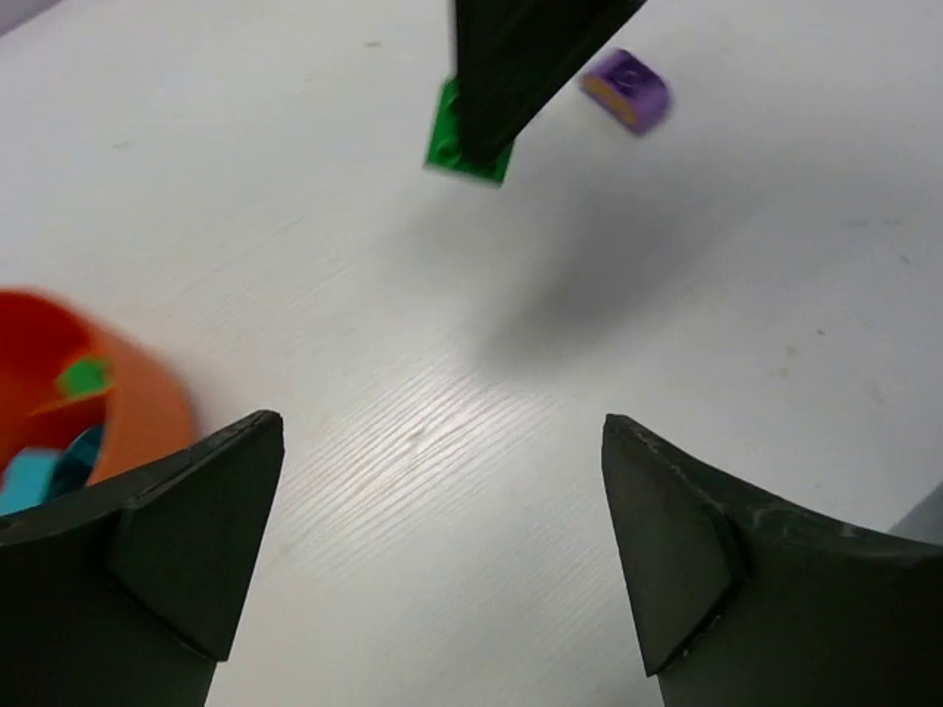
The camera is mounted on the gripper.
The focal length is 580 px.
Query: If x increases rightward in the image, is the image x of the purple brick at (621, 81) minus the image x of the green lego at (444, 155) negative or positive?
Result: positive
Query: If a laser dot intended for the green lego at (444, 155) fell on the purple brick at (621, 81), would the dot be off to the left or right of where it should be?
Result: right
